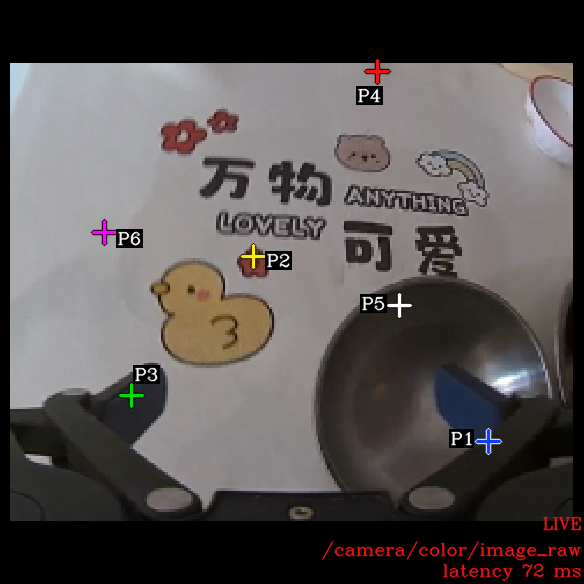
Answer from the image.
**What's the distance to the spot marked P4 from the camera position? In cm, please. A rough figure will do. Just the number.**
33

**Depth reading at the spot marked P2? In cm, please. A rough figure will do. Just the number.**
27

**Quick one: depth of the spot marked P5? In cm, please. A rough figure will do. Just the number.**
21

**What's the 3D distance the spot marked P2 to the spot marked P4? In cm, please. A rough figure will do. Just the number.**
20

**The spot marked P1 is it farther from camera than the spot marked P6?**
Nope.

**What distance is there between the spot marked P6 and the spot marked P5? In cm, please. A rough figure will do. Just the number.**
18

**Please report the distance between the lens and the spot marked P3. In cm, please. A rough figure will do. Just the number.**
12

